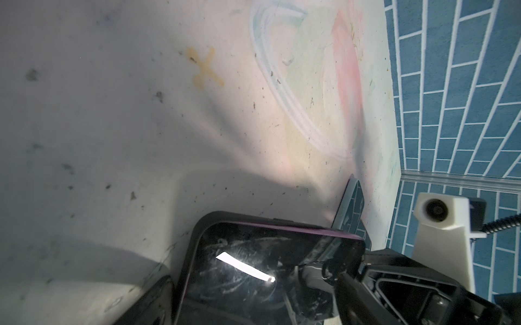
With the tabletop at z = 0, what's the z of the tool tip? The tips are 0.03 meters up.
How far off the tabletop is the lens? The camera is at 0.09 meters.
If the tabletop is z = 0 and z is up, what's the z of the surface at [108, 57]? It's 0.00 meters up.
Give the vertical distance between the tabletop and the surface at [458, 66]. Its height is 0.10 meters.
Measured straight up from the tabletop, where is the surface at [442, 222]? It's 0.10 meters up.
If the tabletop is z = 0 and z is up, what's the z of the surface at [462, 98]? Its height is 0.12 meters.
